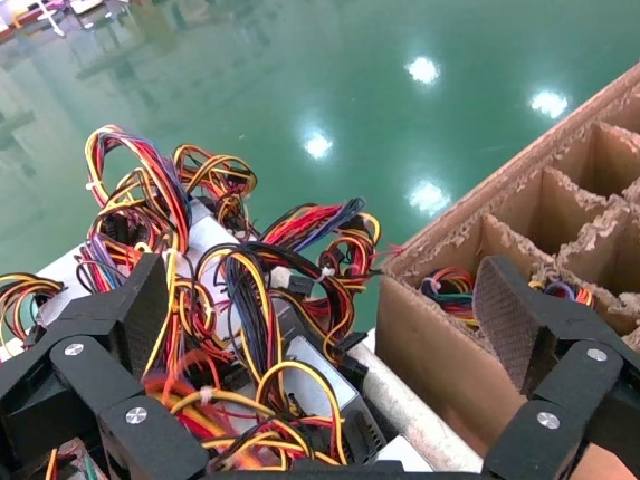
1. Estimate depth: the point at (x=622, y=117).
20.0in.
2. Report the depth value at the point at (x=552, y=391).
3.7in.
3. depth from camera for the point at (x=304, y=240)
15.0in.
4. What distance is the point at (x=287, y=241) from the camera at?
14.5in.
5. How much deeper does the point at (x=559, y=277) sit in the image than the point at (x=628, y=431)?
10.7in.
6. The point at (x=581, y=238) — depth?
15.6in.
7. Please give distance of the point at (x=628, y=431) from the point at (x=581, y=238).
13.0in.
